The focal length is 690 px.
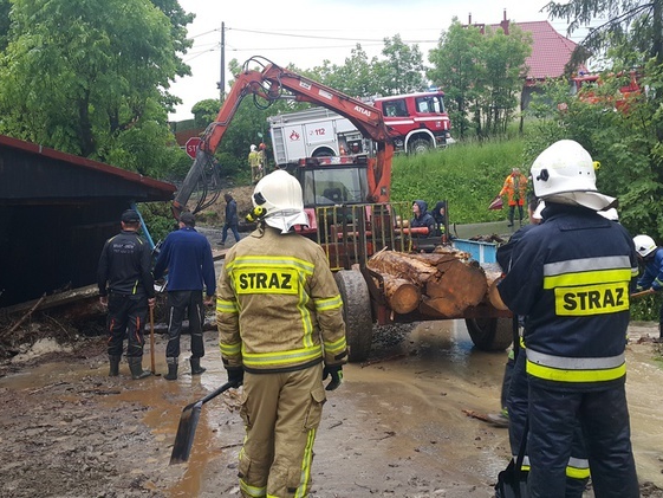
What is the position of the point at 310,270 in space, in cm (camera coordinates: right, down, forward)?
(-12, 12, 380)

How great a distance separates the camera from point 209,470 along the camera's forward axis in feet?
16.4

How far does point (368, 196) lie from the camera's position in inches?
469

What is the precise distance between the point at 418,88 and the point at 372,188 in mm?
21975

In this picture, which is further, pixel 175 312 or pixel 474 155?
pixel 474 155

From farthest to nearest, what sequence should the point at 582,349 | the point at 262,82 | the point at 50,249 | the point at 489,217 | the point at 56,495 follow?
1. the point at 489,217
2. the point at 262,82
3. the point at 50,249
4. the point at 56,495
5. the point at 582,349

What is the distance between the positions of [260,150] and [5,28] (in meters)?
12.7

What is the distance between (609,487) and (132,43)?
1222 cm

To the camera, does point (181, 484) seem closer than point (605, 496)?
No

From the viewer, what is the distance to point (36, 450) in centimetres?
553

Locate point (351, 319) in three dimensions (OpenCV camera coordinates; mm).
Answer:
(217, 768, 7444)

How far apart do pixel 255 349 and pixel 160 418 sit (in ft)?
9.79

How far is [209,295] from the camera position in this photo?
770cm

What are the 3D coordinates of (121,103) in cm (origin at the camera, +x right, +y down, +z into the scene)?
(-420, -290, 1367)

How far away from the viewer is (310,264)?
3808mm

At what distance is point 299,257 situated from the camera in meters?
3.79

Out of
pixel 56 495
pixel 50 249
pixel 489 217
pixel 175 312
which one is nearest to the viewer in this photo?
pixel 56 495

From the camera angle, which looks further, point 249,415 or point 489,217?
point 489,217

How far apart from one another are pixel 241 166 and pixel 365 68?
27.1ft

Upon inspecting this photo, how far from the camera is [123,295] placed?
7654 mm

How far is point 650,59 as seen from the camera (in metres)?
12.0

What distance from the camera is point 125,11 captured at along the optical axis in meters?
12.6

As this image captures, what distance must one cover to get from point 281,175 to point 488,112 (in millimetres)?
26157
